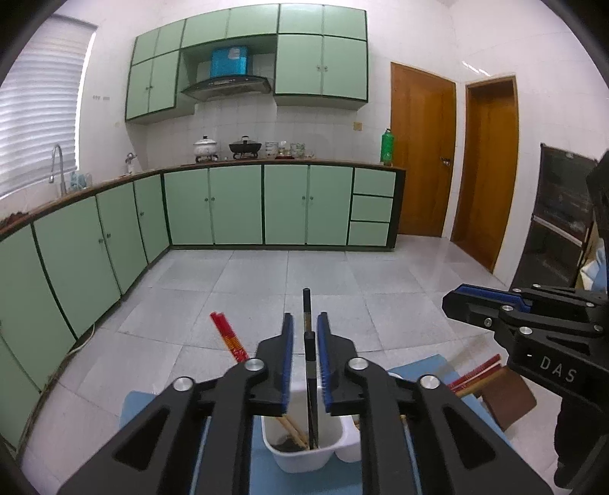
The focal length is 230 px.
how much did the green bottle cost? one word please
unknown

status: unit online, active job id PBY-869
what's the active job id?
PBY-869

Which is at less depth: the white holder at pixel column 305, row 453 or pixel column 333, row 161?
white holder at pixel column 305, row 453

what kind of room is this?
a kitchen

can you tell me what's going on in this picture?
black gripper jaws are in front of a white holder with chopstick-like sticks in it, in a kitchen with pale green cabinets and two brown doors.

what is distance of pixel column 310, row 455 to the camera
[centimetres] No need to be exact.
14

